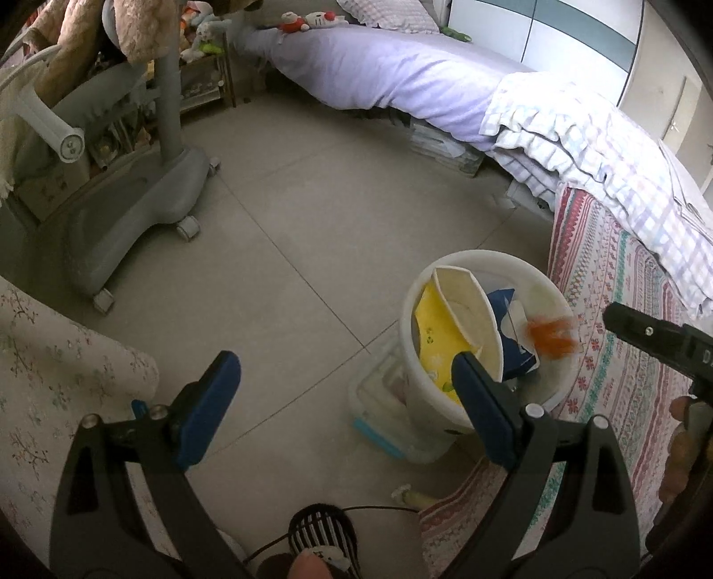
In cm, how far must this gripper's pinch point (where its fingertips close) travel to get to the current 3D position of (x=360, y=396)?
25.2

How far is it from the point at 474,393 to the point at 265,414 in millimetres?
445

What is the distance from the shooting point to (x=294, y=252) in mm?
628

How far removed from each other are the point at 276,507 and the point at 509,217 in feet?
3.15

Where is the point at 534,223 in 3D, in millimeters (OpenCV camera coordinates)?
(636, -193, 753)

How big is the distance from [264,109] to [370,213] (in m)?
0.86

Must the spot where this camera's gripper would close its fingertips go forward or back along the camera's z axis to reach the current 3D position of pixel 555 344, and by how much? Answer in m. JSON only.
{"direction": "forward", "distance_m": 0.075}

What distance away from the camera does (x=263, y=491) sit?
354mm

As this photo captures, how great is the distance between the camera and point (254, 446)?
400mm

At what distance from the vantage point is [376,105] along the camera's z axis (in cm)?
72.7

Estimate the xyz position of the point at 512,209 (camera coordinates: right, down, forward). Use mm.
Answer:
(554, -235, 773)

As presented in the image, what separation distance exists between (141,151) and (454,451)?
1.54 metres

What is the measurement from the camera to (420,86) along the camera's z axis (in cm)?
55.7

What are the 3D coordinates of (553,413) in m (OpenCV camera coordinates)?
(0.183, 0.117, 0.169)

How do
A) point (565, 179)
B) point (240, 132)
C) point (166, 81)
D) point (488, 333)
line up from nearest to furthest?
point (488, 333) → point (565, 179) → point (166, 81) → point (240, 132)

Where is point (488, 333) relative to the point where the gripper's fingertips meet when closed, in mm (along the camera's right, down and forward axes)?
(115, 8, 67)

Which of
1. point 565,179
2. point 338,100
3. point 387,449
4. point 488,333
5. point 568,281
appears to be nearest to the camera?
point 488,333

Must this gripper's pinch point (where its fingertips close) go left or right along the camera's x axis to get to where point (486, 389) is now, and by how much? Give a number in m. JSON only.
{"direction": "right", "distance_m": 0.048}

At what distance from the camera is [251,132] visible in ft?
3.13

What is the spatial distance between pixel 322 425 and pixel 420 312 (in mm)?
314

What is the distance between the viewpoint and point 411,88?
579mm

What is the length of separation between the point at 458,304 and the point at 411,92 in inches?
25.21

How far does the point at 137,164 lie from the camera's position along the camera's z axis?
26.61 inches

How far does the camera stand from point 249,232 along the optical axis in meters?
0.66

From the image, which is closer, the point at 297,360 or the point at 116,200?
the point at 297,360

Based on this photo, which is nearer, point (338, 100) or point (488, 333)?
point (488, 333)

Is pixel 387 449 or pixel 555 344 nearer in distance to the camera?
pixel 555 344
